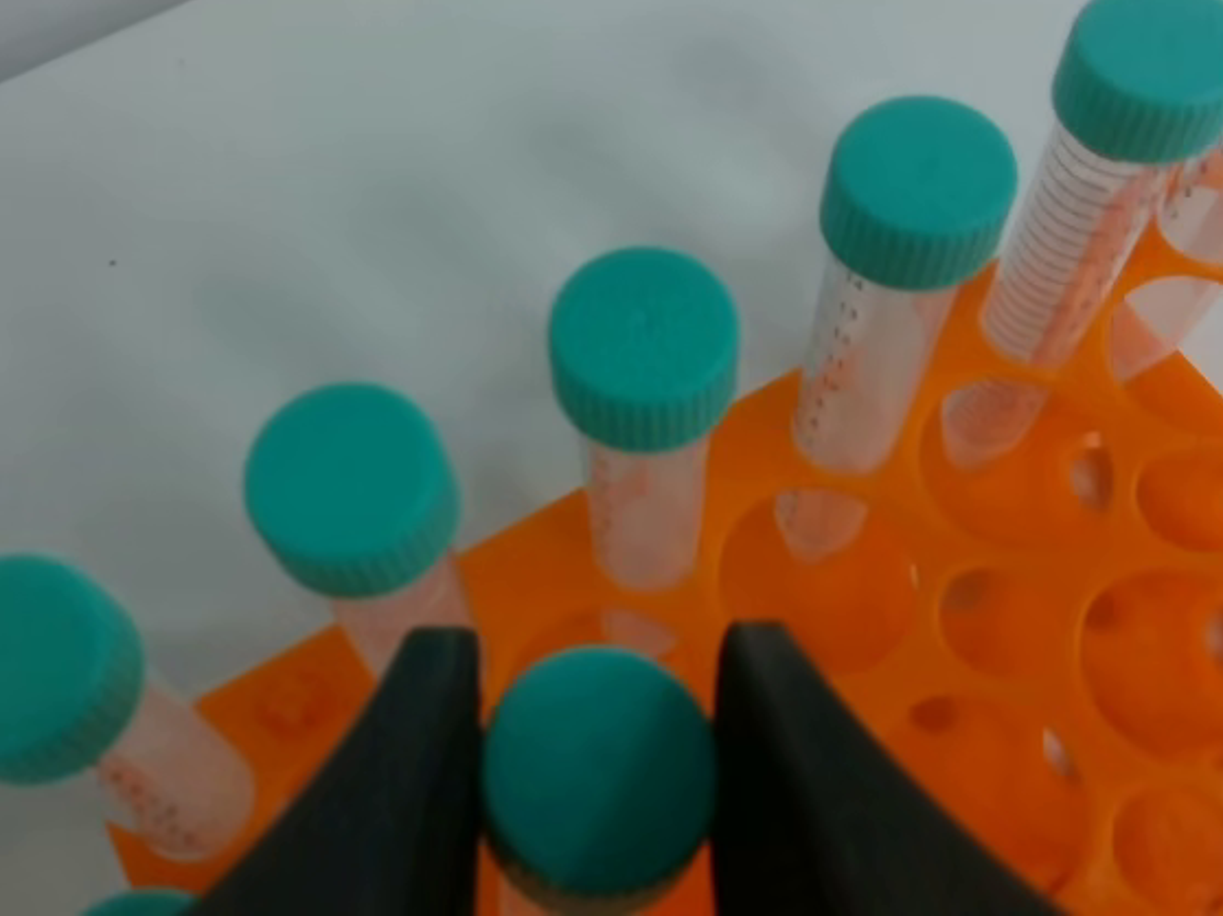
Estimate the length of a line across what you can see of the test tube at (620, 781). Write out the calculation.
Physical size ≈ 1.9 cm
Endpoints: (481, 781), (715, 781)
Size in pixels = 715 − 481 = 234 px
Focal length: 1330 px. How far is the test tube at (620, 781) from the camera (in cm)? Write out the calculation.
Distance = focal length × physical size / size in pixels = 1330 × 1.9 / 234 = 10.8 cm
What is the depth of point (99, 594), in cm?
13.1
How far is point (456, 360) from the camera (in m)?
0.286
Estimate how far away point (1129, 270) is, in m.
0.213
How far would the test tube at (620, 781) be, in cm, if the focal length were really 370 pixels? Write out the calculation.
Distance = focal length × physical size / size in pixels = 370 × 1.9 / 234 = 3.0 cm
